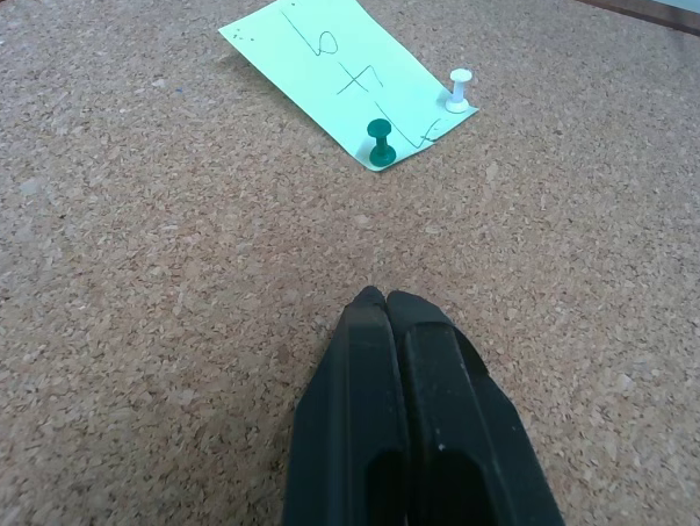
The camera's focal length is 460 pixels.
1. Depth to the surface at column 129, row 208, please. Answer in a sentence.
The estimated depth of the surface at column 129, row 208 from the camera is 11.7 cm.
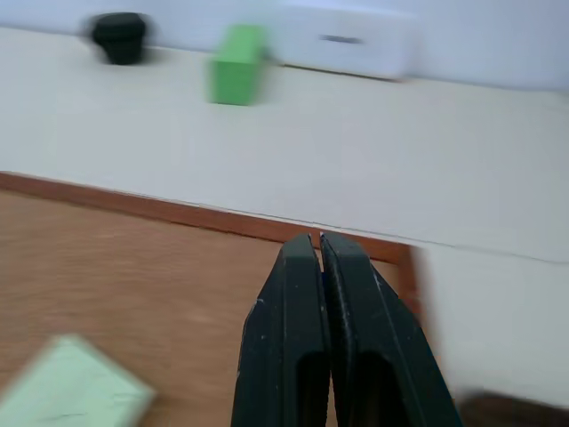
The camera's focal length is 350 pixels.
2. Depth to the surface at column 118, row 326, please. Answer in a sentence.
The estimated depth of the surface at column 118, row 326 from the camera is 16.5 cm.
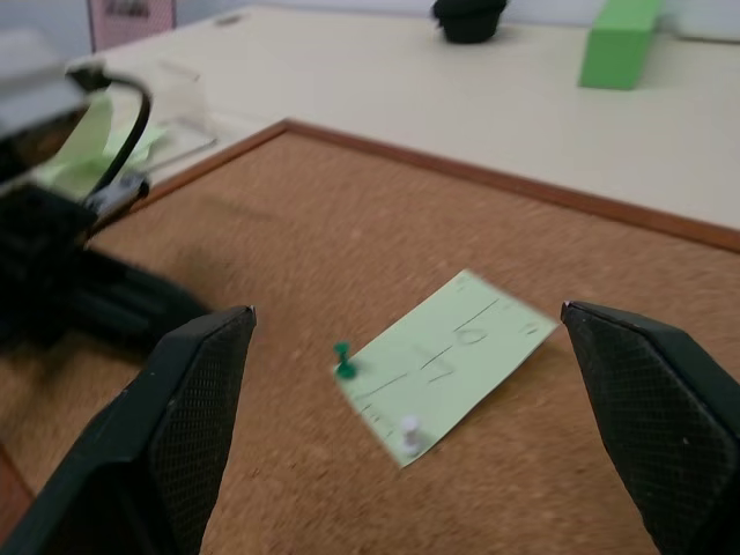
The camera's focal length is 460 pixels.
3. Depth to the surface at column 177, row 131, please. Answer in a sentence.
The estimated depth of the surface at column 177, row 131 from the camera is 40.0 cm.
